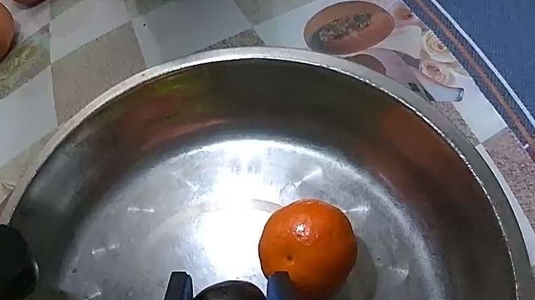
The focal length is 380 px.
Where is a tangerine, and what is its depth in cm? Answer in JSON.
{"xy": [307, 247], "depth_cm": 12.4}
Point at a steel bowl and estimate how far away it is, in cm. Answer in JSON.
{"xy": [461, 158], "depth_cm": 11.8}
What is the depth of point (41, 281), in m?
0.171
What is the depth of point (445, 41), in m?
0.170
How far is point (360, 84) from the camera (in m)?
0.139
